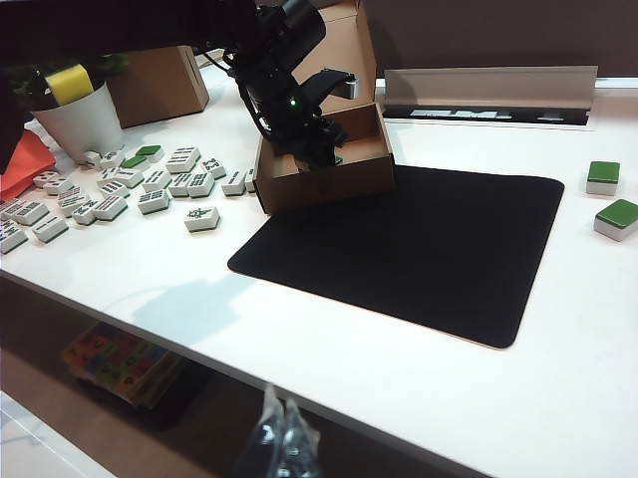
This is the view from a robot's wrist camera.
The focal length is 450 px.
[request] point 268,76 or the white pot at pixel 81,119 nearer to camera
Return JSON.
[reply] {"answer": "point 268,76"}
[request] Is point 363,126 at a shallower depth than point 60,48? Return JSON.
[reply] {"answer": false}
[request] Is point 342,150 or point 438,371 the nearer one? Return JSON.
[reply] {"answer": "point 438,371"}
[request] What's the depth to point 296,361? Give it in centimetres. Return JSON.
[reply] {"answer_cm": 45.9}
